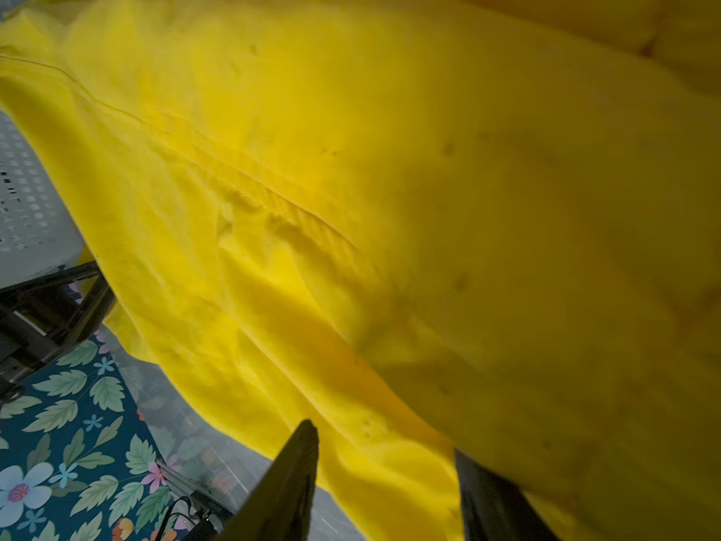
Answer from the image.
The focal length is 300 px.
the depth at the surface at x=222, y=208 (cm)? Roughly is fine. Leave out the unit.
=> 12
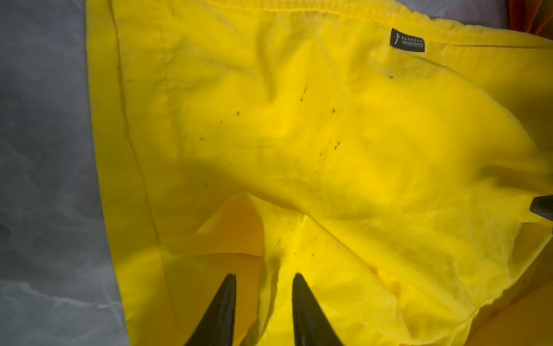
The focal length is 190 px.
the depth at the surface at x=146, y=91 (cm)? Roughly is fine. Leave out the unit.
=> 12
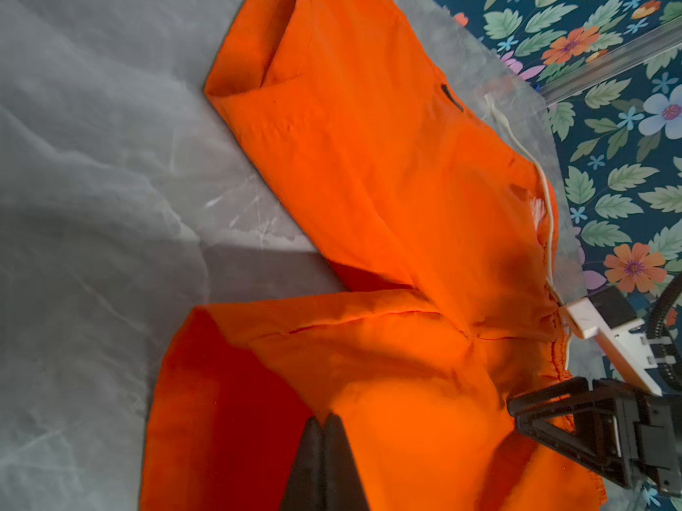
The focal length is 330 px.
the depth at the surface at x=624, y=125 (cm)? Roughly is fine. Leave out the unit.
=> 66
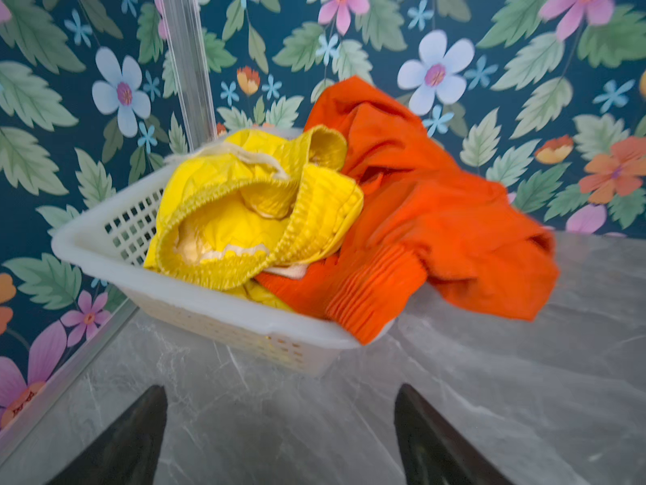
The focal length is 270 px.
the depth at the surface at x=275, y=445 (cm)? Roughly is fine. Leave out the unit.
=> 19
